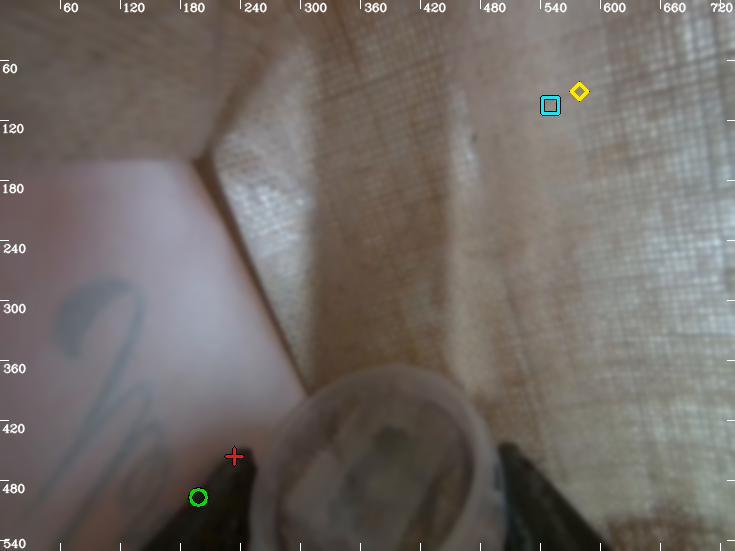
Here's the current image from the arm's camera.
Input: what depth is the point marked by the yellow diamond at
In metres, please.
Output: 0.079
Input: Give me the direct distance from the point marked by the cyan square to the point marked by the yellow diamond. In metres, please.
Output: 0.006
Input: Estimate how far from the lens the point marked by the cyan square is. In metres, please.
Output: 0.083
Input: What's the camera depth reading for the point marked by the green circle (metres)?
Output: 0.073
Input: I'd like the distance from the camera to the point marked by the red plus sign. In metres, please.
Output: 0.087
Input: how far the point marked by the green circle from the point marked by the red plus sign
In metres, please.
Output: 0.014
